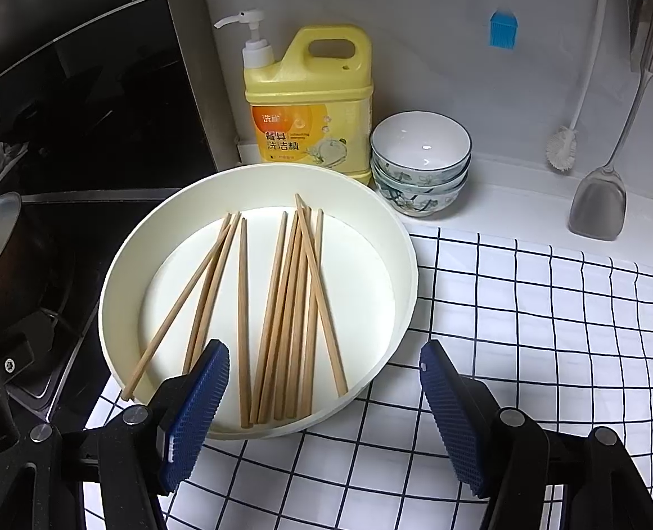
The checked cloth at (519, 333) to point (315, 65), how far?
approximately 0.347 metres
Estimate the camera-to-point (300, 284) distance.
approximately 0.337 metres
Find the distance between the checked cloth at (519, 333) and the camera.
approximately 0.311 metres
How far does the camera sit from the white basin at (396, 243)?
approximately 0.312 metres
